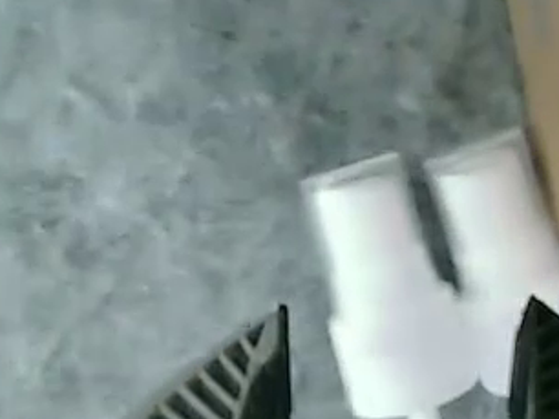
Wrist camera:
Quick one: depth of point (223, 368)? 0.119 metres
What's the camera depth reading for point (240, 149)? 0.155 metres
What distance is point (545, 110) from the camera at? 0.135 metres
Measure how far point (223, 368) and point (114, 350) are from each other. 0.051 metres
